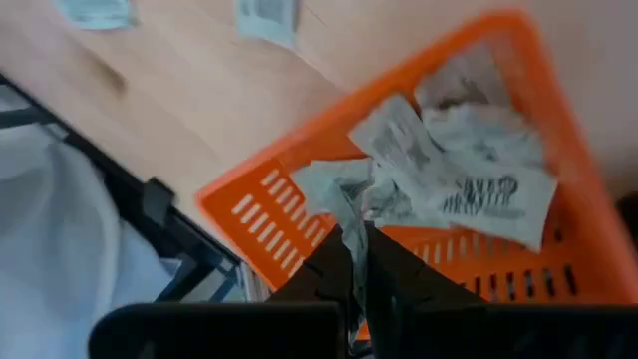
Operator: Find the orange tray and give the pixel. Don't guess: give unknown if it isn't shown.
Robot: (261, 203)
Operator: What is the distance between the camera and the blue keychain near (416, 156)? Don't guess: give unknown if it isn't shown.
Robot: unknown
